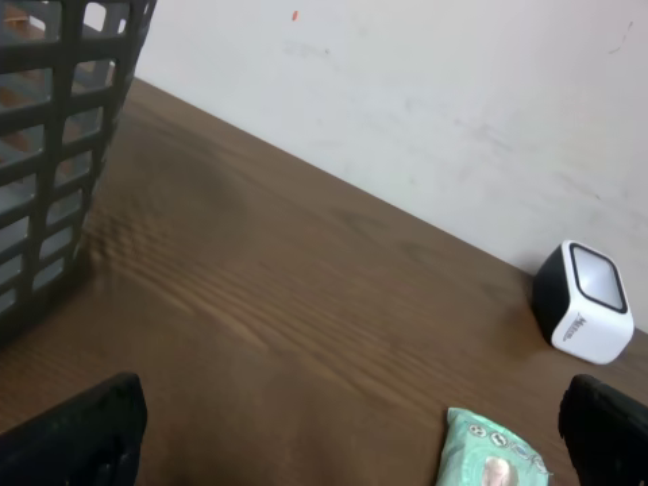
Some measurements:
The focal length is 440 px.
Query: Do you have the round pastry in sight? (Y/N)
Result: N.
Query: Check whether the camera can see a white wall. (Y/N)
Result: Y.
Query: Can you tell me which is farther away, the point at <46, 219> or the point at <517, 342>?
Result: point at <517, 342>
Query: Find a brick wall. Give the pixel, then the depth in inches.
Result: Brick wall not visible.
